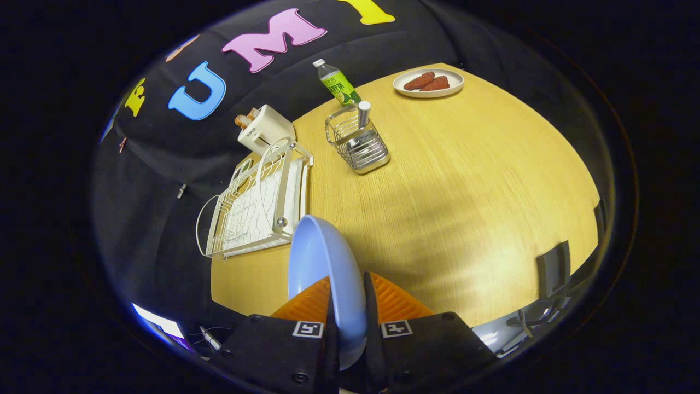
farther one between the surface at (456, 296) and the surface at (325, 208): The surface at (325, 208).
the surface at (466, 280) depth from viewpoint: 17 cm.
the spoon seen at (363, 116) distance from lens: 19 cm.
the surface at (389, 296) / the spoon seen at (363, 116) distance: 21 cm.
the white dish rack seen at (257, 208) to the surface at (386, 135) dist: 39 cm.
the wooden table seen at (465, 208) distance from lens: 21 cm.
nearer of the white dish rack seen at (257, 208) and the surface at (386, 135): The surface at (386, 135).
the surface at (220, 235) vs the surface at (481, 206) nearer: The surface at (481, 206).
